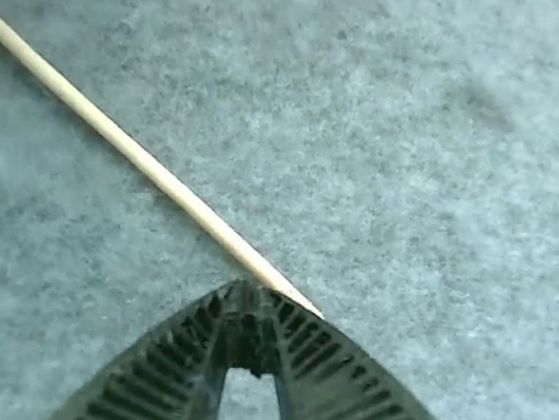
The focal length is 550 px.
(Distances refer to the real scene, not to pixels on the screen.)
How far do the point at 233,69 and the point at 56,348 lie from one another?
10.5 centimetres

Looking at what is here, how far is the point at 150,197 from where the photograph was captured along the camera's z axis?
0.176 metres

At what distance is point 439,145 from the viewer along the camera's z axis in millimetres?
193

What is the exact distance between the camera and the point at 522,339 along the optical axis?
18.3cm

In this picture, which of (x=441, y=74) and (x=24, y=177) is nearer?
(x=24, y=177)

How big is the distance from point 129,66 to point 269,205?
2.63 inches

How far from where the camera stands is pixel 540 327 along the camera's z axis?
0.605 ft

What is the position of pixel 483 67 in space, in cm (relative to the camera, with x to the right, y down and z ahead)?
(7.6, -5.3, 20.3)

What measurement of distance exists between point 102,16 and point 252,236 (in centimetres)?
9.1

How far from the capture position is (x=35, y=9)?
0.184m

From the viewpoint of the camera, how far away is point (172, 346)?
0.102 m

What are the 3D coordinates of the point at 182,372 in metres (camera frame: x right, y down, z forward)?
(-0.017, 0.028, 0.097)

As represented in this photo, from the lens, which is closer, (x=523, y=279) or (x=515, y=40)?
(x=523, y=279)

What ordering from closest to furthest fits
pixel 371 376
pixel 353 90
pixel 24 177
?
pixel 371 376 < pixel 24 177 < pixel 353 90

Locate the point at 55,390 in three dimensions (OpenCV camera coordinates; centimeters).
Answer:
(-6.4, 5.1, 15.9)

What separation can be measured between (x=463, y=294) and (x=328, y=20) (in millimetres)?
108

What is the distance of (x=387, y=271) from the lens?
0.181 metres

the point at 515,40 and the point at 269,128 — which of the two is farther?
the point at 515,40

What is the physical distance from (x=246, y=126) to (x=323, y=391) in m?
0.112

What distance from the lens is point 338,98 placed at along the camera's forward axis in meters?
0.192

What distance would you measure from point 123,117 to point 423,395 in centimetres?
13.2

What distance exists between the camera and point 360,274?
0.591 ft

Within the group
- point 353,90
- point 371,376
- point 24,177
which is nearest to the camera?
point 371,376
